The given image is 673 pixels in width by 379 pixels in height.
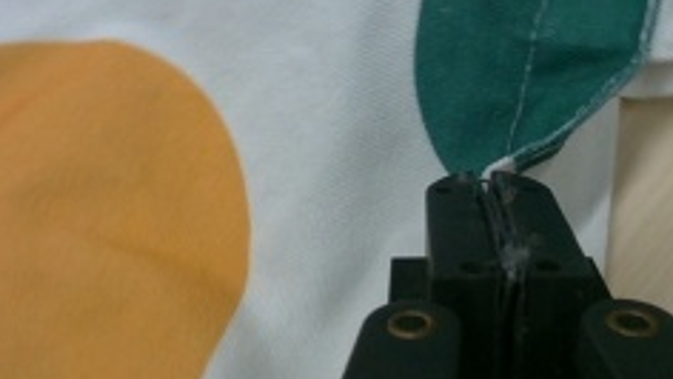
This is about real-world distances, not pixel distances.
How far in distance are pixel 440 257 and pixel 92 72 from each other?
0.155 m

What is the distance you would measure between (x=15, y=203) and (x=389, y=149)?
109mm

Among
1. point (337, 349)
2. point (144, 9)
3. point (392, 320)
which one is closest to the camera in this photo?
point (392, 320)

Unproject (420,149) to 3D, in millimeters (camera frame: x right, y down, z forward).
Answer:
(22, -10, 160)

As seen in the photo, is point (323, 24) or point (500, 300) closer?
point (500, 300)

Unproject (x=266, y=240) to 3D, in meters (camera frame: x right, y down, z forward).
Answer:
(-0.017, 0.013, 0.163)

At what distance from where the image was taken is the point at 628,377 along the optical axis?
5.8cm

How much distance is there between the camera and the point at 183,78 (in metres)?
0.192

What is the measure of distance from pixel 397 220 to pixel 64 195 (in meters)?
0.097

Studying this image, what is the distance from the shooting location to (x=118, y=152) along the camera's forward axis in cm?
18.7

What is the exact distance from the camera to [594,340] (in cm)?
6.3

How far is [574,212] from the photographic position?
132mm

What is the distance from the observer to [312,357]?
0.144 metres

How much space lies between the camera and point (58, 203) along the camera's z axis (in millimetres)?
187

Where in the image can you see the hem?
[543, 21]

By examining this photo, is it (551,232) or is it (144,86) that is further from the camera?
(144,86)

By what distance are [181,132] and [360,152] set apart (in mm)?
55

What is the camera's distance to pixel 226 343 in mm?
150
